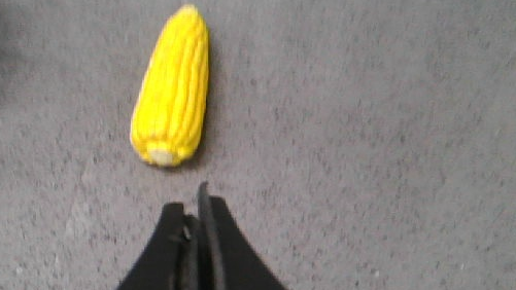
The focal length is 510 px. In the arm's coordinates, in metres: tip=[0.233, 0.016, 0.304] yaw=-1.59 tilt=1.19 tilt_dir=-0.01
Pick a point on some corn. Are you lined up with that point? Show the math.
Corn: at (170, 108)
Going straight down, the gripper lands: below the picture
Error right in the picture ≈ -0.022 m
Error up in the picture ≈ 0.198 m
Picture right, in the arm's axes = (cos(yaw), sin(yaw)) = (cos(-1.59), sin(-1.59)) = (-0.019, -1.000)
Picture up, in the arm's axes = (-sin(yaw), cos(yaw)) = (1.000, -0.019)
Move = error right × picture right + error up × picture up = -0.022 × (-0.019, -1.000) + 0.198 × (1.000, -0.019) = (0.198, 0.018) m
New position = tip + move = (0.233, 0.016) + (0.198, 0.018) = (0.431, 0.034) m
Length of the move = √(0.198² + 0.018²) = 0.199 m
Lined up (within 0.02 m)? 0.199 ≥ 0.02, so no
